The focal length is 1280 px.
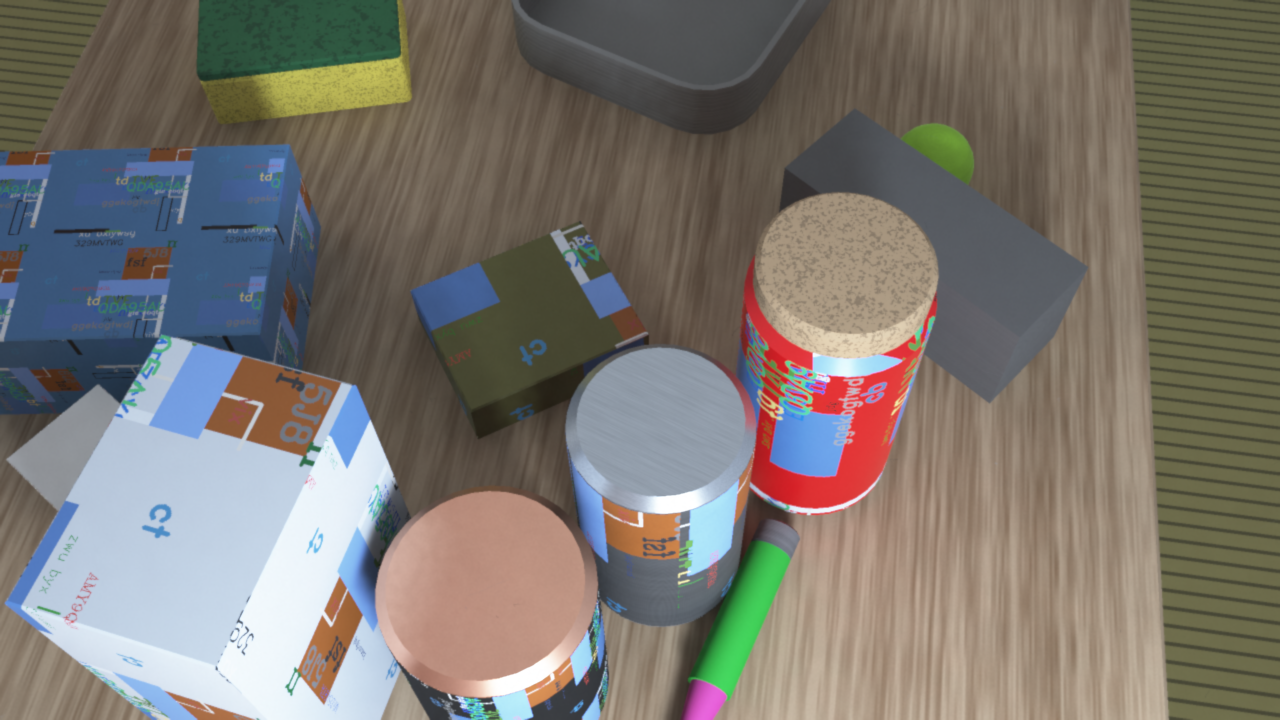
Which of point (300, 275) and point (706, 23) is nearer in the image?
point (300, 275)

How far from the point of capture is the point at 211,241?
55.1 centimetres

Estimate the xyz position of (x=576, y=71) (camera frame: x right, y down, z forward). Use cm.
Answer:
(-3.3, -15.1, 66.8)

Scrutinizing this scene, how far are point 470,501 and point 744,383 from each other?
12.0 cm

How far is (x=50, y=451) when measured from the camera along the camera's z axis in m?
0.520

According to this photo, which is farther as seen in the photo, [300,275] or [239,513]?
[300,275]

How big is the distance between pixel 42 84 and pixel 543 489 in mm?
1401

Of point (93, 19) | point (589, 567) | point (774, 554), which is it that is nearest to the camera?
point (589, 567)

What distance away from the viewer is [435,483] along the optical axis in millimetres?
561

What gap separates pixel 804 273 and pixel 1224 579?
41.14 inches

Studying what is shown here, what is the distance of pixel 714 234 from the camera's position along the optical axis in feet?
2.061

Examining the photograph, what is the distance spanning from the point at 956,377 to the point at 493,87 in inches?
11.29

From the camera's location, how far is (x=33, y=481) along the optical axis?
0.513 meters

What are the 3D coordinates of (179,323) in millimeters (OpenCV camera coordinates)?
(-191, -15, 530)

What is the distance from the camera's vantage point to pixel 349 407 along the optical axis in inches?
15.53

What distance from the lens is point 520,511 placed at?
0.434m

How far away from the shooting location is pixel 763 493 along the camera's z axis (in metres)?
0.543
